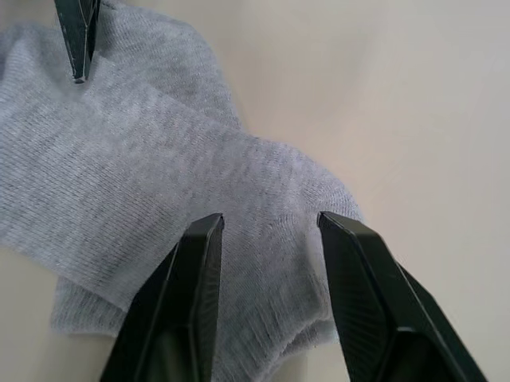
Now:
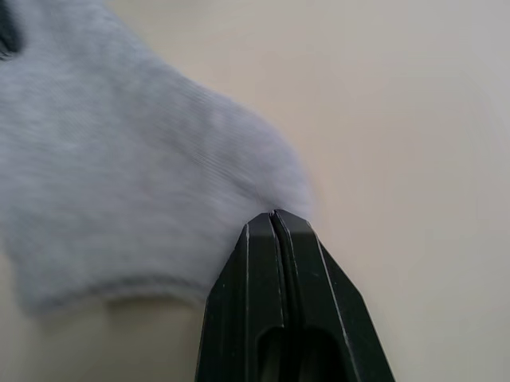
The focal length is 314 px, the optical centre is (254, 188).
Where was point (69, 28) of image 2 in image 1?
[183, 63]
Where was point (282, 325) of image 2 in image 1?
on the gripper
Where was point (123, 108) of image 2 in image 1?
[205, 167]
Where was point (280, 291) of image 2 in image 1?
on the gripper
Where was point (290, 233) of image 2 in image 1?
on the gripper
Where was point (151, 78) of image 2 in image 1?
[241, 144]
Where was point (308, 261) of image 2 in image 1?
on the gripper
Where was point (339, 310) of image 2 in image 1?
on the gripper
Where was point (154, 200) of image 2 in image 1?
hidden
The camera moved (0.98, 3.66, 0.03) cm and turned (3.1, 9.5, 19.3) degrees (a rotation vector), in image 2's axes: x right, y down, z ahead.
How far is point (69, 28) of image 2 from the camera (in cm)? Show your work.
In image 1: (183, 63)
Lens distortion: small
Corrected for the turn = (183, 63) rotated by (-3.1, -9.5, -19.3) degrees = (91, 115)
Parallax in y = 115 - 28 = 87 px
Pixels from centre = 115 - 188 = -73 px
Depth = (focal length * move down - pixels from centre * move ahead) / parallax = (314 * 3.66 - (-73) * 0.03) / 87 = (1149.24 - (-2.19)) / 87 = 1151.43 / 87 = 13.2 cm
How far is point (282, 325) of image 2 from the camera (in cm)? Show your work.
In image 1: it moves with the camera, so can't triangulate
Depth by eye: about 5.6 cm
